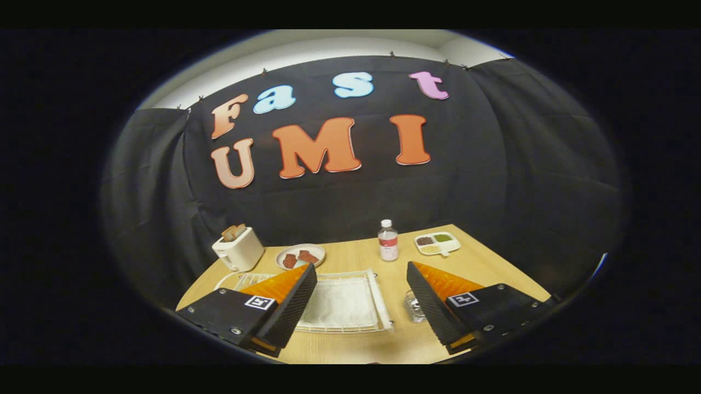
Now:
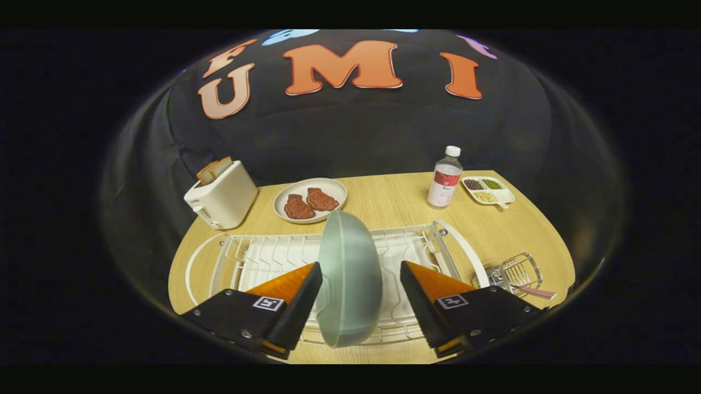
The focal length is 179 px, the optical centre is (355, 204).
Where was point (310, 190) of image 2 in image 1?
[301, 252]
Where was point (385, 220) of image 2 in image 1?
[348, 270]
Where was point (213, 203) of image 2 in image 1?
[234, 253]
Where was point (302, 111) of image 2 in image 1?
[294, 193]
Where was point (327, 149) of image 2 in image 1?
[313, 221]
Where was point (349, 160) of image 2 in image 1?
[329, 229]
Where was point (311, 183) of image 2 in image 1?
[302, 246]
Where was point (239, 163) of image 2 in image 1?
[250, 229]
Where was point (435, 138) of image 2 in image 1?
[394, 207]
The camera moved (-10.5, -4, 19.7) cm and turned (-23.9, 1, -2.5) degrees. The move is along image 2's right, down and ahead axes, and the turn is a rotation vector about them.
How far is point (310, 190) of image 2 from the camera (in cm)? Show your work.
Same point in image 1: (301, 252)
Lens distortion: too large to triangulate
Depth by eye ≈ 49.4 cm
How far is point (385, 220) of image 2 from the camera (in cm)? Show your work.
Same point in image 1: (348, 270)
Lens distortion: too large to triangulate
Depth by eye ≈ 40.1 cm
